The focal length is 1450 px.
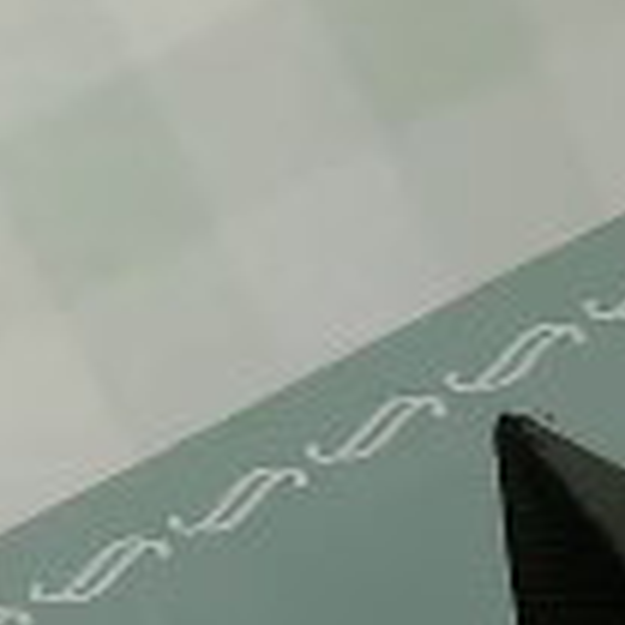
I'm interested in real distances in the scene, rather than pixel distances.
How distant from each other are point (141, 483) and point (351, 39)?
0.11 metres

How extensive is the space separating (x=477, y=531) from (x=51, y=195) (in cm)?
12.4

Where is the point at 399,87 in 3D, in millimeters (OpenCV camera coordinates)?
(19, -49, 311)

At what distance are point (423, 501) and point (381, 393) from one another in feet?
0.09

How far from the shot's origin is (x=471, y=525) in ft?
1.10

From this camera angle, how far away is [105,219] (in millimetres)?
309

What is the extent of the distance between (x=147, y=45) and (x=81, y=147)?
26 millimetres

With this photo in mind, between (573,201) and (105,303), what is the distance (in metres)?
0.11

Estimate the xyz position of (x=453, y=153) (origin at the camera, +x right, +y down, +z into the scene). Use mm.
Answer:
(31, -35, 316)

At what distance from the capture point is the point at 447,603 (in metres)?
0.34

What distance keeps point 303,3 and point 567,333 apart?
9.5 centimetres

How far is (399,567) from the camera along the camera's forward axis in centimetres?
33.6

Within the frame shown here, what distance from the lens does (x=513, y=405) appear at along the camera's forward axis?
13.01 inches

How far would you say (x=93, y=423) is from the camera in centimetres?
31.9

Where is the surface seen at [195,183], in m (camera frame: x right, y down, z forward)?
(-0.025, -0.028, 0.310)

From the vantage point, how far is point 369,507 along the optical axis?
0.33 m

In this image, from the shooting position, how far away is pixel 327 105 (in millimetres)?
310

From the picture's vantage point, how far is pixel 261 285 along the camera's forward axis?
31.7 centimetres
